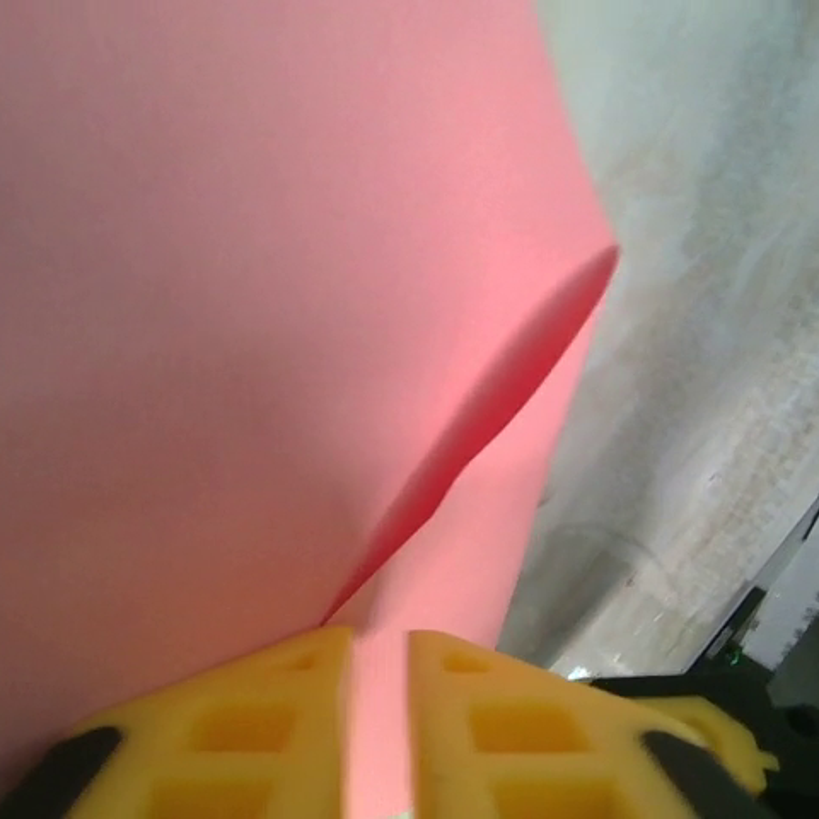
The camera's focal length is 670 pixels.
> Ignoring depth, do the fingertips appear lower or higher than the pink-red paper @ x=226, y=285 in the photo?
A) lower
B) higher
A
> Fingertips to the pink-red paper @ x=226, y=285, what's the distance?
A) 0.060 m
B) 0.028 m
A
